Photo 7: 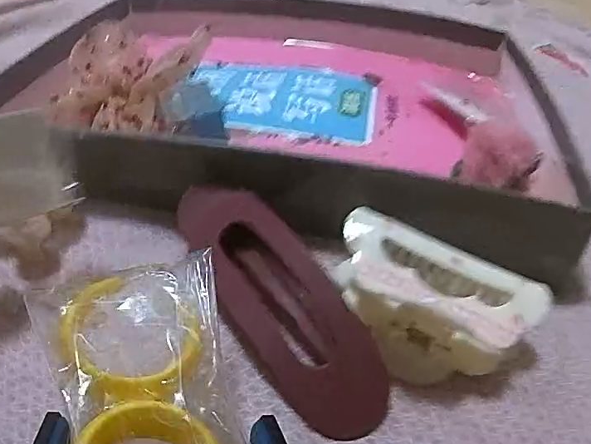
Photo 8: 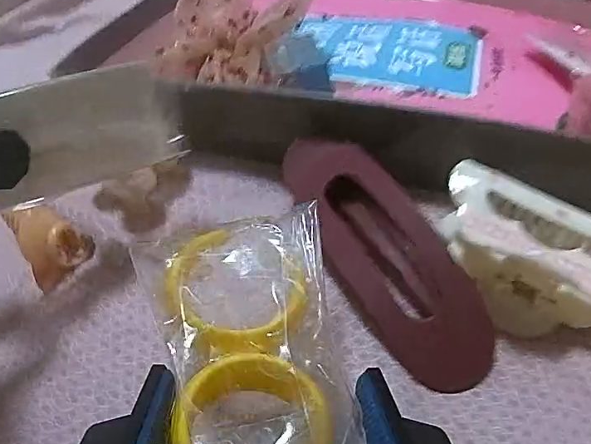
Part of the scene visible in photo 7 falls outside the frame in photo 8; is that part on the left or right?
Right

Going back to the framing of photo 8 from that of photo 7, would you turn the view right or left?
Left

